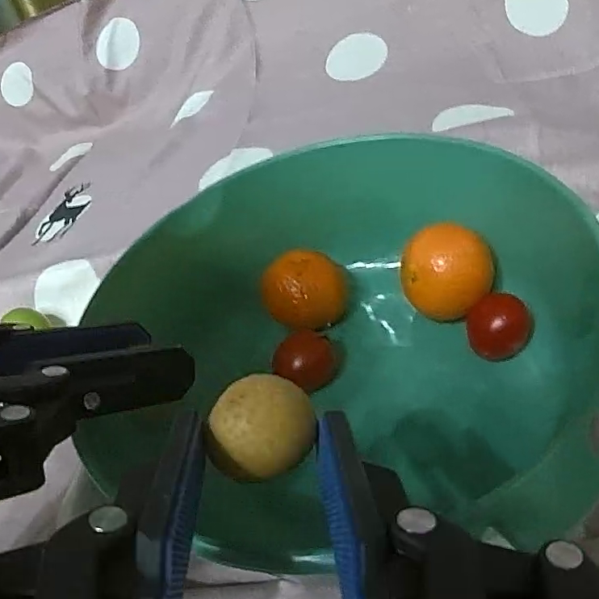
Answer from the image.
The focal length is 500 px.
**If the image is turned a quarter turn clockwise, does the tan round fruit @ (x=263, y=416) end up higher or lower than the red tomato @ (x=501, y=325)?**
higher

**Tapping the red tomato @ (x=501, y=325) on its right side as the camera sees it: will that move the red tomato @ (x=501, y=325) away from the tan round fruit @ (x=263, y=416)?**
no

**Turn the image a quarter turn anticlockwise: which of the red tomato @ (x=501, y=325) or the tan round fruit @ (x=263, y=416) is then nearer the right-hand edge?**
the tan round fruit

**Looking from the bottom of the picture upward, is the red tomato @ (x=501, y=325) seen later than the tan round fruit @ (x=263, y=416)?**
yes

